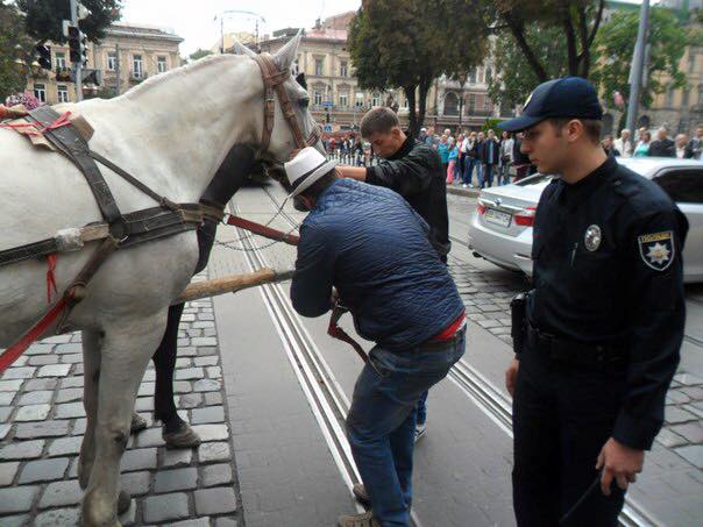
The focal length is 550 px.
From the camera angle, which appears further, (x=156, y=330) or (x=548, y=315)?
(x=156, y=330)

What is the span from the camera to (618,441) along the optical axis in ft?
6.30

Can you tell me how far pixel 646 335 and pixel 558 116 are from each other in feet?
2.76

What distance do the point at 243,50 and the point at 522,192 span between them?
5.45 metres

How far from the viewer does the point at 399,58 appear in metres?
29.0

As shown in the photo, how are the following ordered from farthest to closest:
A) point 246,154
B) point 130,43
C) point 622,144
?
point 130,43 > point 622,144 > point 246,154

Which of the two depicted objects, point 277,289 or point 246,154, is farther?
point 277,289

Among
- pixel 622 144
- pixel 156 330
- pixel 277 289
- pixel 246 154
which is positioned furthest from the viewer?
pixel 622 144

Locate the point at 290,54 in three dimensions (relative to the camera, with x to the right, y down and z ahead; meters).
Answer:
(-0.35, -1.21, 3.21)

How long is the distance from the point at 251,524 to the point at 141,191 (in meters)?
1.88

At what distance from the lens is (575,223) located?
2.13 meters

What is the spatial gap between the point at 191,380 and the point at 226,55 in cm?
278

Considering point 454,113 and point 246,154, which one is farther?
point 454,113

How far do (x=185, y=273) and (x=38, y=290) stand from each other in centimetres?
69

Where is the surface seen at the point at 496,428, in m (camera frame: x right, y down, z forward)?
(1.06, 1.21, 4.06)

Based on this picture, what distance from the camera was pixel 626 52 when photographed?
4856cm

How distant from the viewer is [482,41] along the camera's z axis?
20531 mm

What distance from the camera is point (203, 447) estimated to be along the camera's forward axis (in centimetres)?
373

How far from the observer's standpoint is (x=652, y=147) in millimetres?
14094

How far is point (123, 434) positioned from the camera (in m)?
2.81

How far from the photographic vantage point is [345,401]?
4359 mm

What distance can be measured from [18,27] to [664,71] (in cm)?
5469

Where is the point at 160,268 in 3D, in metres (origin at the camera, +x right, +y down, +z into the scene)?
(-0.90, 0.02, 2.60)
